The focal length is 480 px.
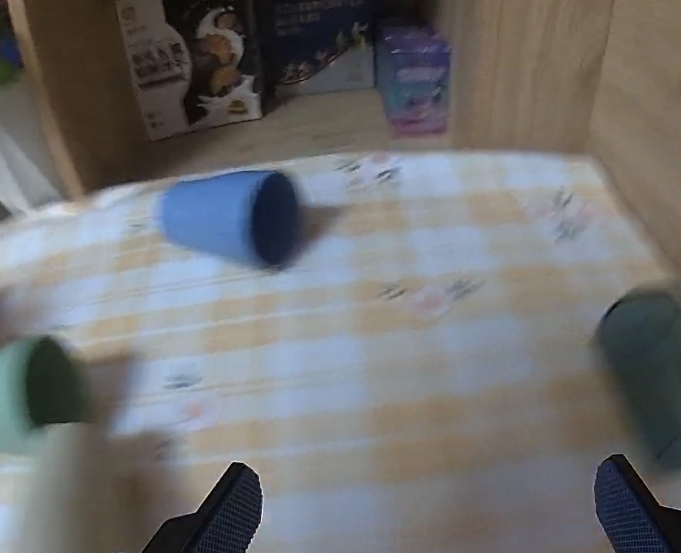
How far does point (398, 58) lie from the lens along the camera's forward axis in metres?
0.492

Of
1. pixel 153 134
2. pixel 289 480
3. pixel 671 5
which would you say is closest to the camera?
pixel 289 480

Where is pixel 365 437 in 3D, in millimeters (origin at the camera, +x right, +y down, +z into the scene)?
(12, 87, 248)

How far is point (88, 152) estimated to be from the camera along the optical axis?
18.28 inches

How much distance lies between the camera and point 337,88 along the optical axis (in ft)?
2.264

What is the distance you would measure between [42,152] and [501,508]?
547mm

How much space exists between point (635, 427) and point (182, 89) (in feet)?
2.104

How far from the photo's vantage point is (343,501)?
8.70 inches

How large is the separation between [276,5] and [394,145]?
287 mm

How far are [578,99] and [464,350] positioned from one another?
0.311 meters

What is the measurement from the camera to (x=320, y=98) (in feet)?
2.210

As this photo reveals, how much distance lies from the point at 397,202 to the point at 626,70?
249mm

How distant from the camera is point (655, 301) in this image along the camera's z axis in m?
0.220

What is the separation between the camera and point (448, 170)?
1.443 feet

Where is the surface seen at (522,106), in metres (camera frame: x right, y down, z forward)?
(0.172, -0.174, 0.428)

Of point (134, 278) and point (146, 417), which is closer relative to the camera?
point (146, 417)

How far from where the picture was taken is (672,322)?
0.680 feet

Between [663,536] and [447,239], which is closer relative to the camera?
[663,536]

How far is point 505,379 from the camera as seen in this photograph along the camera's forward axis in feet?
0.873

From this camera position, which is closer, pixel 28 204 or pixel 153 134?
pixel 28 204

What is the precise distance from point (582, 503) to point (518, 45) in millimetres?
386

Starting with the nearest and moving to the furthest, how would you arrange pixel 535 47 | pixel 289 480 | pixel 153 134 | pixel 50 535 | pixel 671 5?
pixel 50 535 → pixel 289 480 → pixel 671 5 → pixel 535 47 → pixel 153 134

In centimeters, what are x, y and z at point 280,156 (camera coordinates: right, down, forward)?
(-7.3, -14.1, 55.0)
